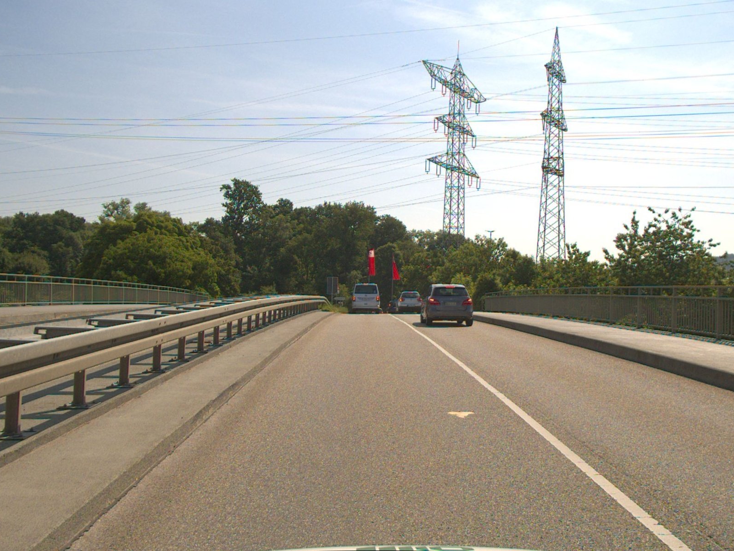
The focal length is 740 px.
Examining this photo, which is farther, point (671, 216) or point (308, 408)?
point (671, 216)

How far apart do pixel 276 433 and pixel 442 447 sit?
5.38 ft

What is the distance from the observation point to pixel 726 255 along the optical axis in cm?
4092

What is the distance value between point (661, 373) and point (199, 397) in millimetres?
7816

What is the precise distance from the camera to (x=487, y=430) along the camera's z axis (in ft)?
24.5

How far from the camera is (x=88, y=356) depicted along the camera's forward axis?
19.9ft

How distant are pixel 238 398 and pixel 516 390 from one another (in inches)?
147

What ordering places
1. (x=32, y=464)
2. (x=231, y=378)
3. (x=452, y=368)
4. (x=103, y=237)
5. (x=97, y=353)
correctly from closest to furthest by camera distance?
(x=32, y=464) < (x=97, y=353) < (x=231, y=378) < (x=452, y=368) < (x=103, y=237)

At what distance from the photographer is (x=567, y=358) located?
48.3 ft

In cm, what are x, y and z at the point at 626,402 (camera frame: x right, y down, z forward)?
(327, 152, 930)

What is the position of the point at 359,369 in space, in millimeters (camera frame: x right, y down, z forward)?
(-123, 1492, 12381)

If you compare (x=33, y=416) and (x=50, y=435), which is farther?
(x=33, y=416)

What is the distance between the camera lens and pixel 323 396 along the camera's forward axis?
938cm

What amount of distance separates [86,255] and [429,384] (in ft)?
226

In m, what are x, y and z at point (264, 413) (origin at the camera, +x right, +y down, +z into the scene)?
(-1.14, 1.45, 8.22)

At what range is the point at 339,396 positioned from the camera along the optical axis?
955cm

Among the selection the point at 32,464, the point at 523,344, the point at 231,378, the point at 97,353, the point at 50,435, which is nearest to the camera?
the point at 32,464

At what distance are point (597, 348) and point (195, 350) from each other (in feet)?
30.0

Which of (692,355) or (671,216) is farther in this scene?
(671,216)

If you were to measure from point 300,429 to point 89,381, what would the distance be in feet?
9.23

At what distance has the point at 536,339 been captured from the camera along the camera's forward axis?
1997cm

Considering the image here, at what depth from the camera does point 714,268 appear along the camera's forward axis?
136ft

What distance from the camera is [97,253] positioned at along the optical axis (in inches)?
2833
